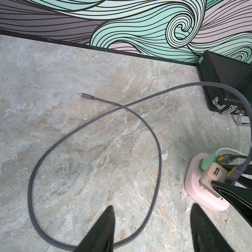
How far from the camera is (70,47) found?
419 millimetres

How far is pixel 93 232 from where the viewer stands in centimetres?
7.2

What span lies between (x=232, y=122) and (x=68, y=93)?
1.576ft

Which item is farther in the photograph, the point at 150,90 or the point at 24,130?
the point at 150,90

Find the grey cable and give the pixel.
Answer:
(159, 150)

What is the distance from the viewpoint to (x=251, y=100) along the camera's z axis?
0.371 metres

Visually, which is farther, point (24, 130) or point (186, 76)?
point (186, 76)

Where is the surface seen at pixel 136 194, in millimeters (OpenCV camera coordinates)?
(24, 125, 276)

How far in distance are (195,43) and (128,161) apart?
18.01 inches

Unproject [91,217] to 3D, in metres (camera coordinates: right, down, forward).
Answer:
(-0.054, 0.144, 0.250)

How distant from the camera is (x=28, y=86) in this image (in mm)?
347

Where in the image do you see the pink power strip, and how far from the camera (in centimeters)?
[192,174], 27.7 centimeters

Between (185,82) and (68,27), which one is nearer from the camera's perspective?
(68,27)

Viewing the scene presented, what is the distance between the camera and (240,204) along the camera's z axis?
161 mm

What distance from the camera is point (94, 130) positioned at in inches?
12.75

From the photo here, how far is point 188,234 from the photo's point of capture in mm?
251

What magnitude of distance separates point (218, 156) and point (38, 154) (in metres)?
0.331

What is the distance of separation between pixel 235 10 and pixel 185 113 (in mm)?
348

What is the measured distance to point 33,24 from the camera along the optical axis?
0.410 m
